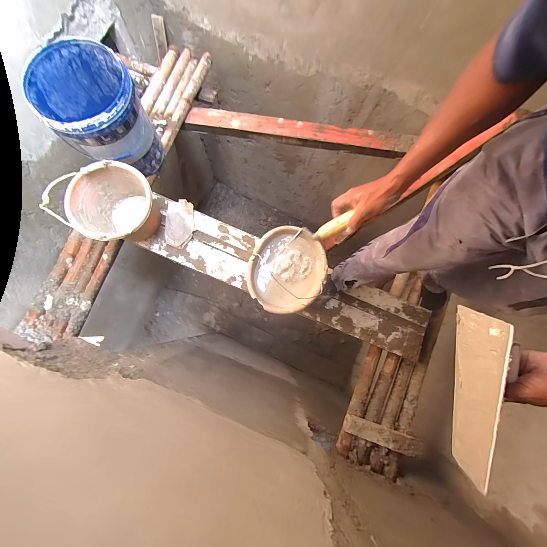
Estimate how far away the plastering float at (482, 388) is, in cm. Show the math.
Edges: (485, 314), (476, 489)
Physical size ≈ 29.0 cm
Apparent size = √((485 − 476)² + (489 − 314)²) = 175 px
Focal length ≈ 250 px
Distance = focal length × physical size / apparent size = 250 × 29.0 / 175 = 41.4 cm
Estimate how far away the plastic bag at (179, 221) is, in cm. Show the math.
Edges: (179, 199), (179, 249)
Physical size ≈ 19.8 cm
Apparent size = 249 − 199 = 50 px
Distance = focal length × physical size / apparent size = 250 × 19.8 / 50 = 99.0 cm
